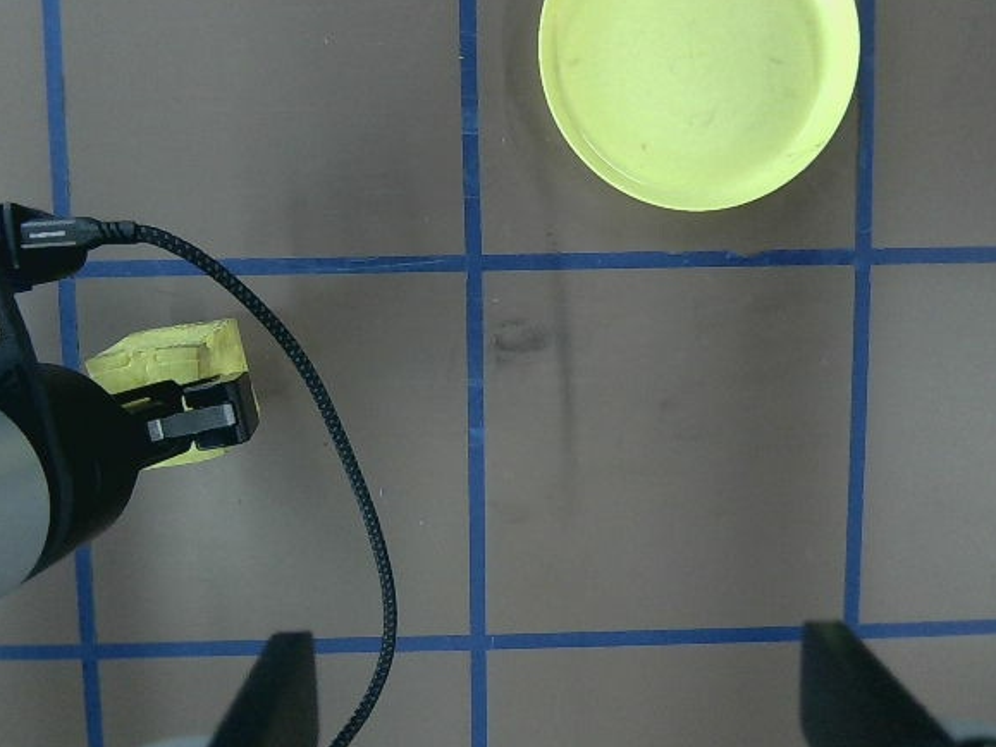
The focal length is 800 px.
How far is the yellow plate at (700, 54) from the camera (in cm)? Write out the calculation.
True span ≈ 18.3 cm
Opposite edges: (541, 72), (855, 72)
Apparent span = 855 − 541 = 314 px
Depth = focal length × true span ÷ apparent span = 800 × 18.3 ÷ 314 = 46.6 cm
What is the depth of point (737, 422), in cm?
49.7
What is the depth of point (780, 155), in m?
0.473
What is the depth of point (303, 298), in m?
0.482
